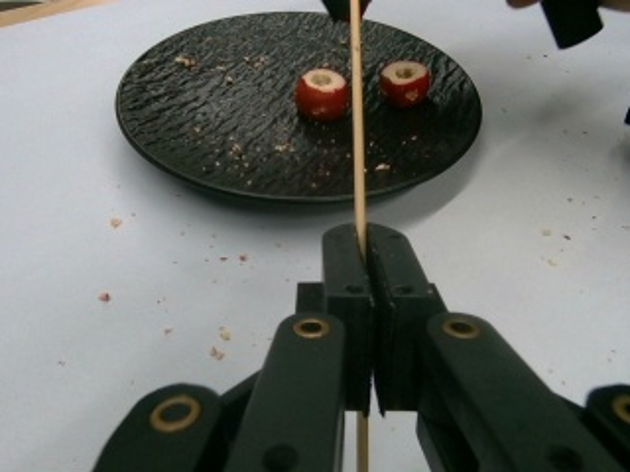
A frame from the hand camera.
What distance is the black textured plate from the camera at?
Roughly 24.1 cm.
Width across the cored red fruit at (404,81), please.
Roughly 2.9 cm.
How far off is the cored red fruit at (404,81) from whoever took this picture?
Roughly 24.6 cm.
